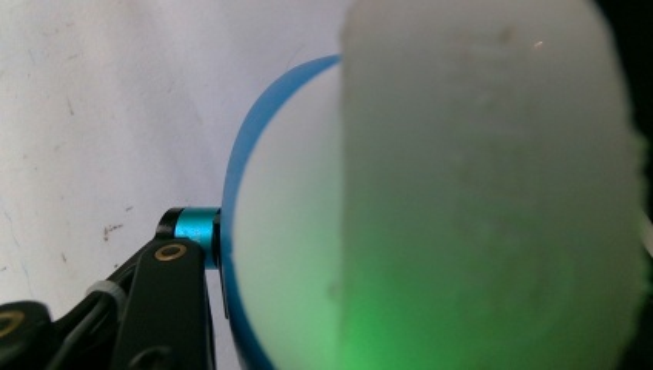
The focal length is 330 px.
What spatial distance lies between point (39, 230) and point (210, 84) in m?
0.150

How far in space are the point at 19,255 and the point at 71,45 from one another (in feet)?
0.501

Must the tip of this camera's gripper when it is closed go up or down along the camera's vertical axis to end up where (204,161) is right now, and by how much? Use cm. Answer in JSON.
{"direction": "up", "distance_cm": 2.2}

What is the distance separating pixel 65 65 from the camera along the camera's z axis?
0.796 ft

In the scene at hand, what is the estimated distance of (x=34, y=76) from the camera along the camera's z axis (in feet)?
0.791

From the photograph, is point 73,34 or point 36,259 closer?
point 36,259

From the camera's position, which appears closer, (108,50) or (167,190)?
(167,190)

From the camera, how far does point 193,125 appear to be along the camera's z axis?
9.17 inches

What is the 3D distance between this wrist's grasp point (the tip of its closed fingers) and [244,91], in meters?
0.160

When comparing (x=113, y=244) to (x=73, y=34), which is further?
(x=73, y=34)

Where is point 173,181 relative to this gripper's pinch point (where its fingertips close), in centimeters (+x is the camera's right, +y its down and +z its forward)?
(-11.4, -0.9, 11.3)

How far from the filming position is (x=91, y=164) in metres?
0.228

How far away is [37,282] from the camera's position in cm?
21.4

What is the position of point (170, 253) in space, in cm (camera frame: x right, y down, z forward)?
(-3.8, 1.7, 8.1)

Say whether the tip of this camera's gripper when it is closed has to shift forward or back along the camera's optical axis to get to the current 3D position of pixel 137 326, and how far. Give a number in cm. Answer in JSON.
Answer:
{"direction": "back", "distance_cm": 5.4}

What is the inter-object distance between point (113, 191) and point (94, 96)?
0.240ft

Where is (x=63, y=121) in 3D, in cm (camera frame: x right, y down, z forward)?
(-18.5, -4.5, 23.5)

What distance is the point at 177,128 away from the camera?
0.233m

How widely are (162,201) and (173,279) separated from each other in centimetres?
16.9

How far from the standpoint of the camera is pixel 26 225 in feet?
0.725

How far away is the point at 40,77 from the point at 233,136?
151 mm

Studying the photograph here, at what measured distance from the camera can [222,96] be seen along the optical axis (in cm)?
23.7

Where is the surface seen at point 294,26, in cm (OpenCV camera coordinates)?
(-2.2, -11.7, 24.7)

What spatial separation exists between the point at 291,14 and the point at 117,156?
162mm

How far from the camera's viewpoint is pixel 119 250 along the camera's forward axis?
217 mm
